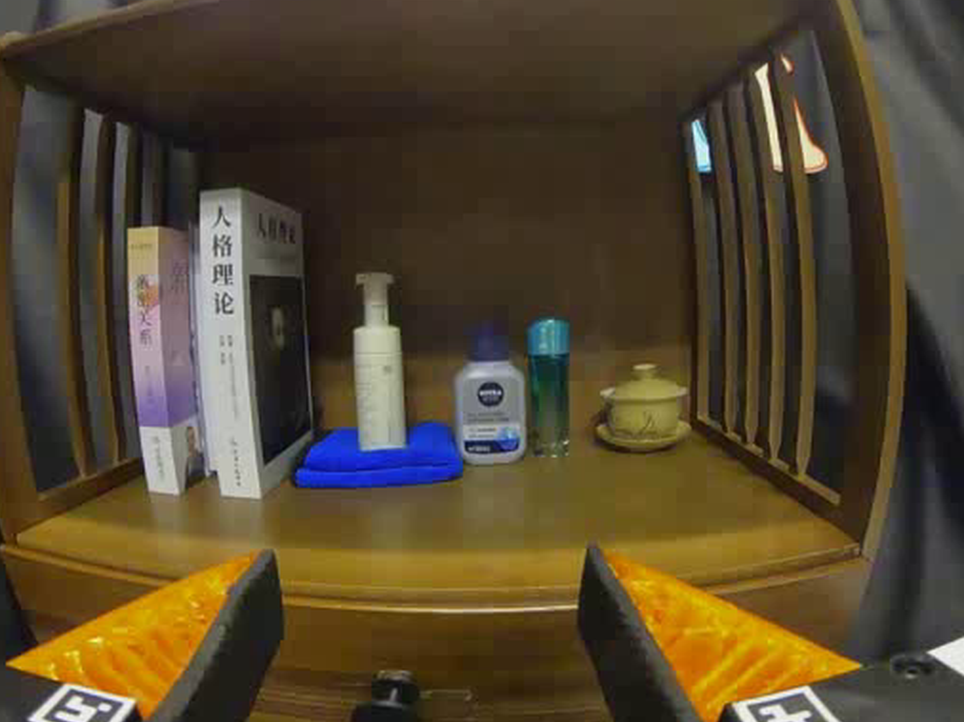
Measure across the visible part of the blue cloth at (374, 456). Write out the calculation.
Actual size ≈ 12.4 cm
Edge pixels: (302, 463), (456, 450)
Size in the image = √((456 - 302)² + (463 - 450)²) = 155 px
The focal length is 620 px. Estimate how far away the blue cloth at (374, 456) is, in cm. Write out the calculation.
Depth = focal length · actual size / size in the image = 620 · 12.4 / 155 = 49.6 cm
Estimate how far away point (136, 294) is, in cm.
43.9
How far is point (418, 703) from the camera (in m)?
0.274
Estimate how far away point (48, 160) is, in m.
0.857
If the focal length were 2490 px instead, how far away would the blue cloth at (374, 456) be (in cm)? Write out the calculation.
Depth = focal length · actual size / size in the image = 2490 · 12.4 / 155 = 199.2 cm
